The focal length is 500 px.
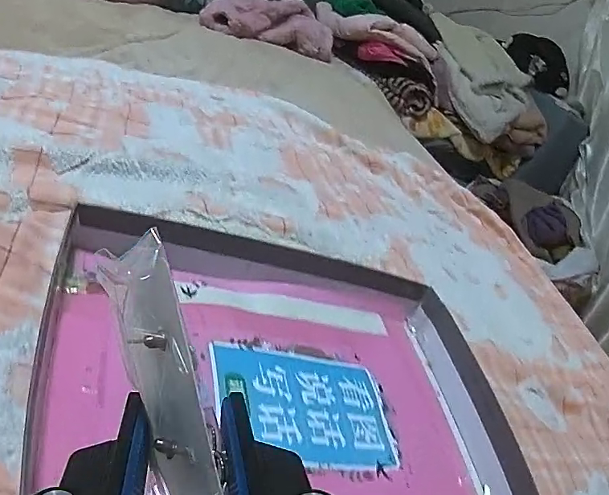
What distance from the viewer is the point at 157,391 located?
0.107m

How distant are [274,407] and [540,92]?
213.1cm

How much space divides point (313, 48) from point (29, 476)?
1.479m

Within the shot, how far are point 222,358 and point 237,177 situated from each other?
268 mm

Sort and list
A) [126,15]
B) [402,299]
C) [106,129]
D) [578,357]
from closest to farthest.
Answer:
[402,299]
[106,129]
[578,357]
[126,15]

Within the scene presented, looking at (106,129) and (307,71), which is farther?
(307,71)

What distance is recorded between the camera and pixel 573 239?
1569 millimetres

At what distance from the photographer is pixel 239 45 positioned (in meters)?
1.207

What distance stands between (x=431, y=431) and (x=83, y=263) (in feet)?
0.894

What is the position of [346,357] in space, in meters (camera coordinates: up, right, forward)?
(-0.079, 0.032, 0.355)

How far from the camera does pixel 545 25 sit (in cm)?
197.1

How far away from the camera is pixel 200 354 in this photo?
28.9 cm

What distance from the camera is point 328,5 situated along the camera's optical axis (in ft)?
6.256

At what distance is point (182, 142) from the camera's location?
1.805 feet

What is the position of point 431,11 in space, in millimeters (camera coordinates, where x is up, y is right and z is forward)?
(1020, 606, 1956)

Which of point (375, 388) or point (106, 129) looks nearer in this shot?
point (375, 388)

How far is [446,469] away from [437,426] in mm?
38

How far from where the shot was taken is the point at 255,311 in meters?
0.350

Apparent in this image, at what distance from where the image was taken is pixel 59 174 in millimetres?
375

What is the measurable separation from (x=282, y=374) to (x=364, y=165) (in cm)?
51.7

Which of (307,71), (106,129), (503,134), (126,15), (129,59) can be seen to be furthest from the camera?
(503,134)

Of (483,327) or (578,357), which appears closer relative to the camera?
(483,327)

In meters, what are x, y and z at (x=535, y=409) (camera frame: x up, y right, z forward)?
(-0.145, 0.230, 0.423)
